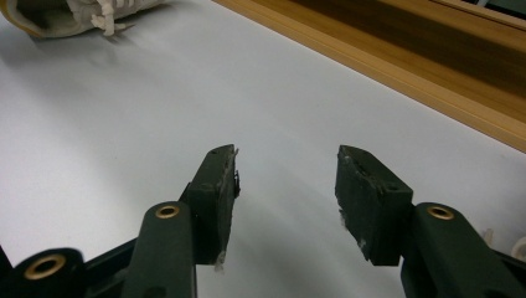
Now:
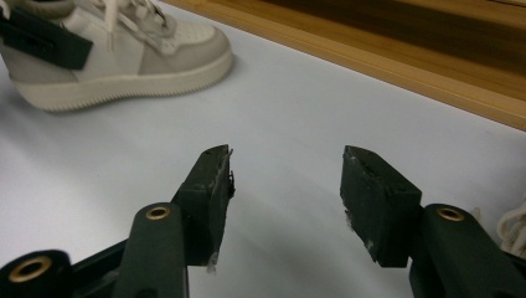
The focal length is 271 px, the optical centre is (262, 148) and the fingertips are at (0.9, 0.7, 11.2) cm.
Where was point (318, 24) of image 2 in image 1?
[340, 29]
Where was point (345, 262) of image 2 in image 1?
[341, 264]
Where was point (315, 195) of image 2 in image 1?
[312, 197]
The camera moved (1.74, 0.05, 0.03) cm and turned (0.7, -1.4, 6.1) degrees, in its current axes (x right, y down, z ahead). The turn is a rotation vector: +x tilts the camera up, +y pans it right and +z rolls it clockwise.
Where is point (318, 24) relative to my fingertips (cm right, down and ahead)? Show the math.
Same point in image 1: (340, 29)
Lens distortion: small
Corrected for the turn = (340, 29) rotated by (-0.7, 1.4, -6.1) degrees = (334, 24)
Disparity in x = 334 - 318 = 16 px
Pixels from centre = 334 - 262 = 72 px
Depth = (focal length * move right - pixels from centre * move ahead) / disparity = (271 * 1.74 - 72 * 0.03) / 16 = (471.54 - 2.16) / 16 = 469.38 / 16 = 29.3 cm
Right of the camera = (x - centre x) * depth / focal length = (318 - 262) * 29.3 / 271 = 6.1 cm
Down from the camera = (y - centre y) * depth / focal length = (24 - 148) * 29.3 / 271 = -13.4 cm
From the fingertips = (right, down, depth) - fingertips = (6.1, -13.4, 29.3) - (0.9, 0.7, 11.2) = (5.2, -14.1, 18.1) cm
Is that point where the fingertips would close? no
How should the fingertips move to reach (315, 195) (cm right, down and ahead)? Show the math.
Same point in image 1: (312, 197)
Lens distortion: small
Corrected for the turn = (312, 197) rotated by (-0.7, 1.4, -6.1) degrees = (324, 195)
Disparity in x = 324 - 315 = 9 px, too small to triangulate
Depth by eye ≈ 16.1 cm
Right of the camera = (x - centre x) * depth / focal length = (315 - 262) * 16.1 / 271 = 3.1 cm
Down from the camera = (y - centre y) * depth / focal length = (195 - 148) * 16.1 / 271 = 2.8 cm
From the fingertips = (right, down, depth) - fingertips = (3.1, 2.8, 16.1) - (0.9, 0.7, 11.2) = (2.2, 2.1, 4.9) cm
Is that point where the fingertips would close? no
